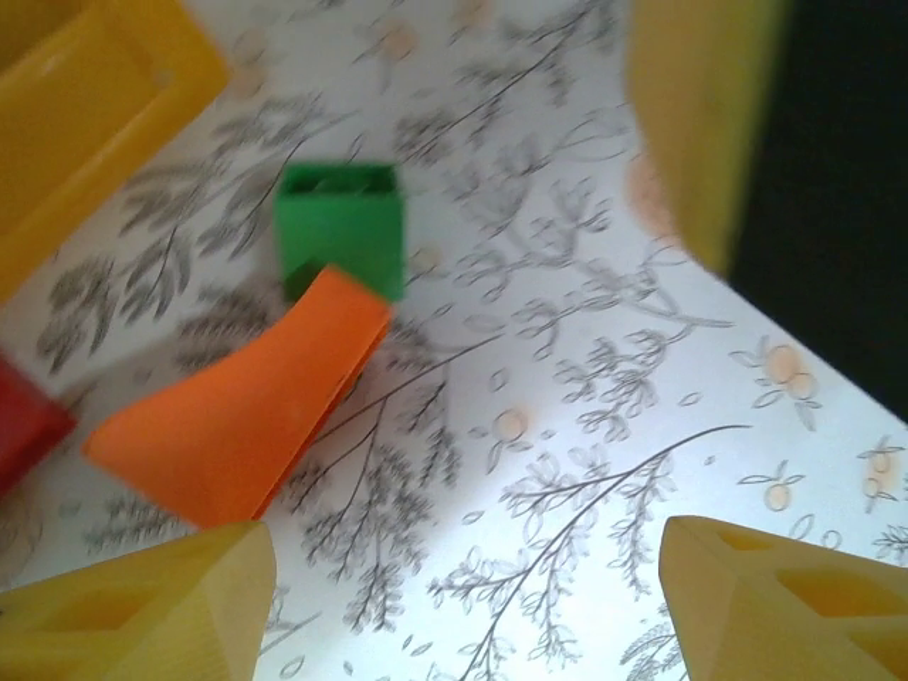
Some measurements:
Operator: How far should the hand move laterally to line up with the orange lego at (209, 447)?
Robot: left by 5.6 cm
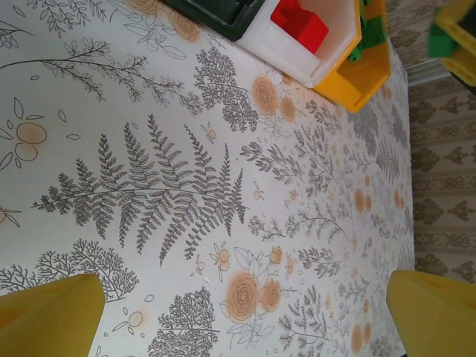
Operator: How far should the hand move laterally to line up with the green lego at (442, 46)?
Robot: right by 18.8 cm
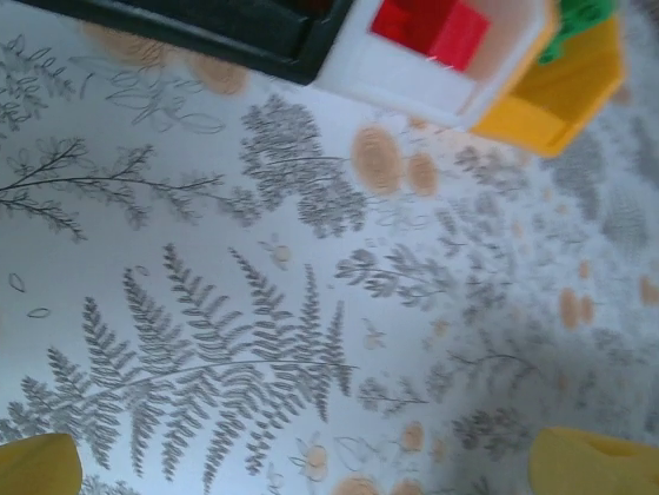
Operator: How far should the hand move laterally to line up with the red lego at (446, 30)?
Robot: right by 7.5 cm
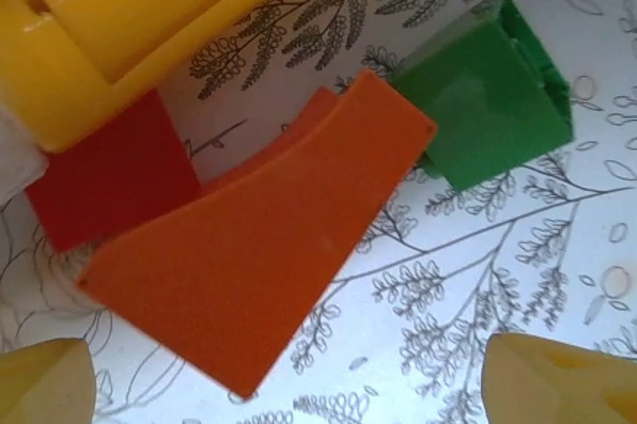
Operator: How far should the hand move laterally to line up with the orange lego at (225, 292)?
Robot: left by 1.2 cm
